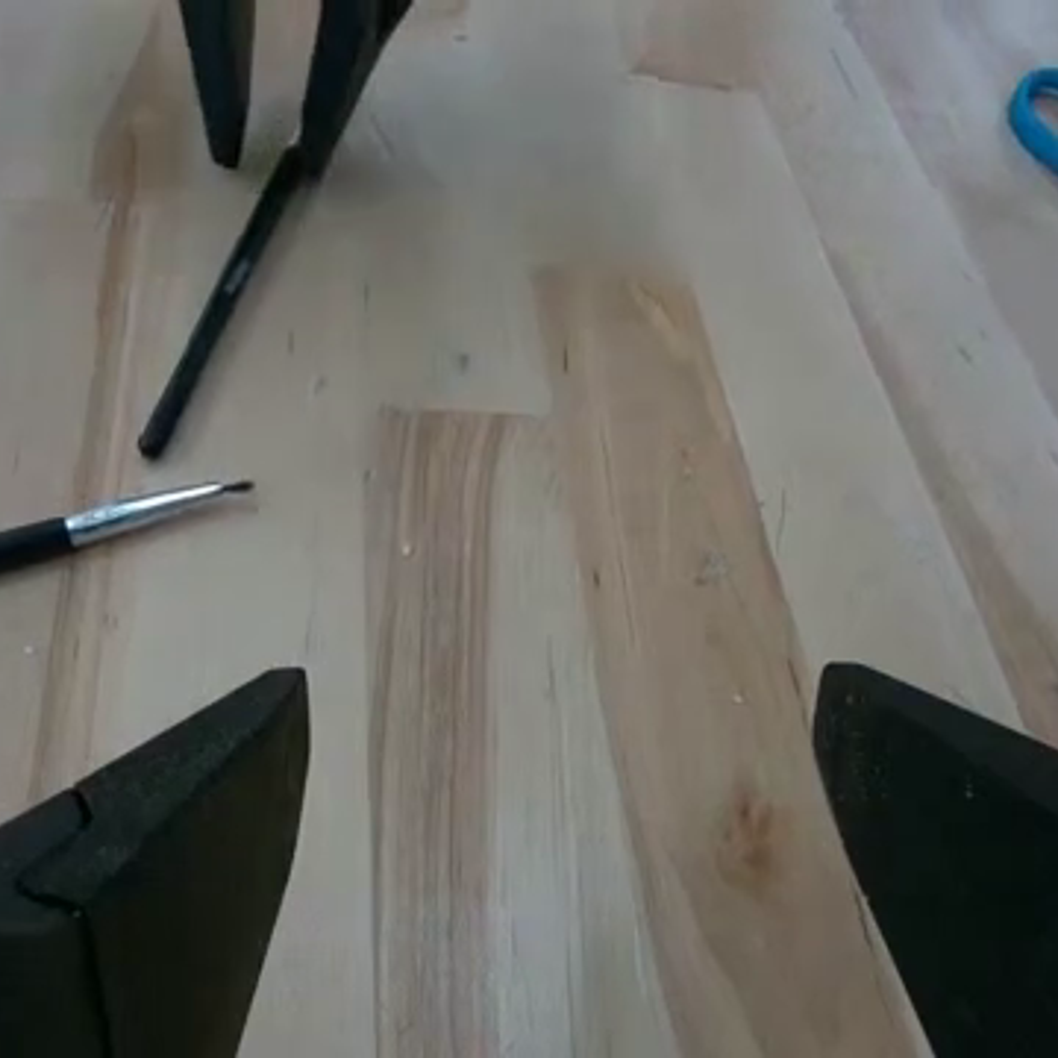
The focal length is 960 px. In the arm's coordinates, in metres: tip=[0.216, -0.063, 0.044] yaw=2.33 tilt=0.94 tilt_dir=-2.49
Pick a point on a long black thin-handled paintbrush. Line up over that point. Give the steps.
Long black thin-handled paintbrush: at (42, 542)
Going straight down, the gripper lands at: (488, 847)
Error right in the picture: about -0.083 m
Error up in the picture: about 0.051 m
Picture right, in the arm's axes = (cos(yaw), sin(yaw)) = (cos(2.33), sin(2.33)) = (-0.688, 0.725)
Picture up, in the arm's axes = (-sin(yaw), cos(yaw)) = (-0.725, -0.688)
Move = error right * picture right + error up * picture up = -0.083 * (-0.688, 0.725) + 0.051 * (-0.725, -0.688) = (0.020, -0.095) m
Goal = tip + move = (0.216, -0.063) + (0.020, -0.095) = (0.236, -0.158) m
Distance to move = sqrt(0.020^2 + (-0.095)^2) = 0.097 m
Lined up already (within 0.02 m)? 0.097 >= 0.02, so no
